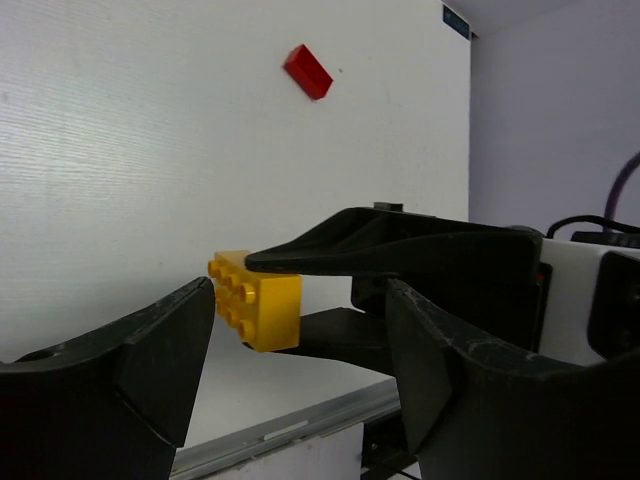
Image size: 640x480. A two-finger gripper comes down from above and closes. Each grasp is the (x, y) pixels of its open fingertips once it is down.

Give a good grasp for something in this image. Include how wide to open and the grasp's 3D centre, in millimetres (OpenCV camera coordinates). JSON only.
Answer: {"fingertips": [[284, 45], [326, 99]], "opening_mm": 90, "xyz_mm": [-8, -225, 517]}

